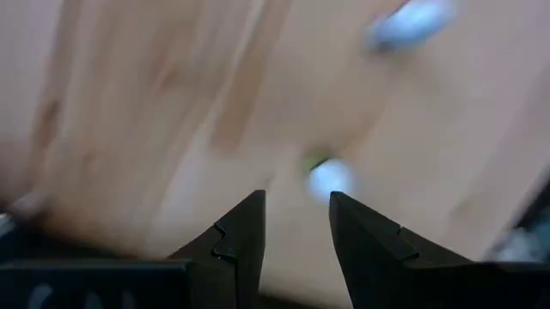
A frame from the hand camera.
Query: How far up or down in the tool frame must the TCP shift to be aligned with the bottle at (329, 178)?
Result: Down 2.2 cm.
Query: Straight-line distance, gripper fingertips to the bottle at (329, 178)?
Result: 8.1 cm.
